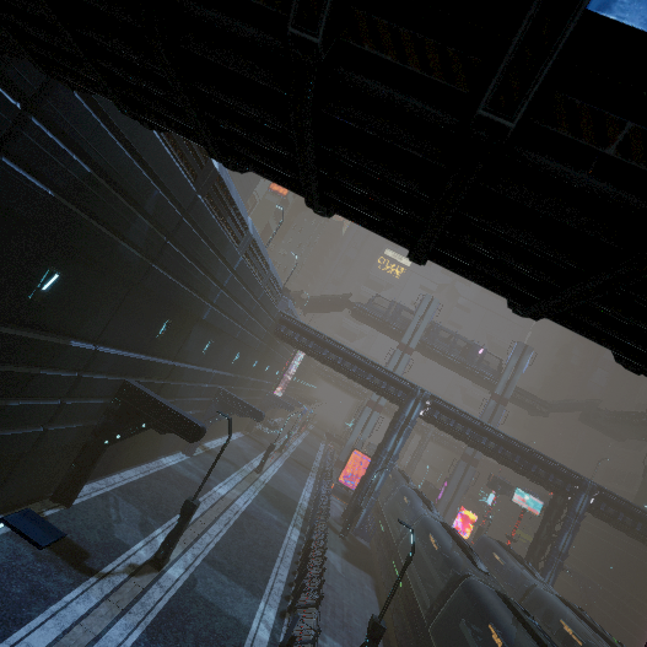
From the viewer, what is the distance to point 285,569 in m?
18.7

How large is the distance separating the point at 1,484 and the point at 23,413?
301cm

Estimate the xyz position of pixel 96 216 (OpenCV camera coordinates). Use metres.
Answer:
(-5.68, -2.67, 9.71)

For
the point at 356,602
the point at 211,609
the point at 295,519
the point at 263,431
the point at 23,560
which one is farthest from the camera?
the point at 263,431

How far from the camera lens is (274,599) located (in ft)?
51.9

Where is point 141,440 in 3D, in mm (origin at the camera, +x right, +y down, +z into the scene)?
(-9136, 5852, 19548)

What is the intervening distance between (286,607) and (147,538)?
6207mm

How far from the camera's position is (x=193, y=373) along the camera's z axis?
2089cm

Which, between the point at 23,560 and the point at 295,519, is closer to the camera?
the point at 23,560

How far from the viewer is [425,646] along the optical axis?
15078 millimetres

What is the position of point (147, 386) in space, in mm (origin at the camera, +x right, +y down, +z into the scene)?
(-7562, 2690, 16753)

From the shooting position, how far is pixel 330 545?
2482 cm

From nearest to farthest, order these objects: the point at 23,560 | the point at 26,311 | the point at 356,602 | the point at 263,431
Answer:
the point at 26,311, the point at 23,560, the point at 356,602, the point at 263,431

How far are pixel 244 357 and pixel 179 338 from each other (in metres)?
12.0

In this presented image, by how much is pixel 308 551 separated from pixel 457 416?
52.9 feet

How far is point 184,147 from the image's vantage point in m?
12.1

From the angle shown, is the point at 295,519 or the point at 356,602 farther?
the point at 295,519

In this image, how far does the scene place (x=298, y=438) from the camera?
58760 millimetres

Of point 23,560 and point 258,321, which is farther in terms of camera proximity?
point 258,321

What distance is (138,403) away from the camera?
14513mm

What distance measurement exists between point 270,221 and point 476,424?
49.3m

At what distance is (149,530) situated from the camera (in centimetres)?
1557

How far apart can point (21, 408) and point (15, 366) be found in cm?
150
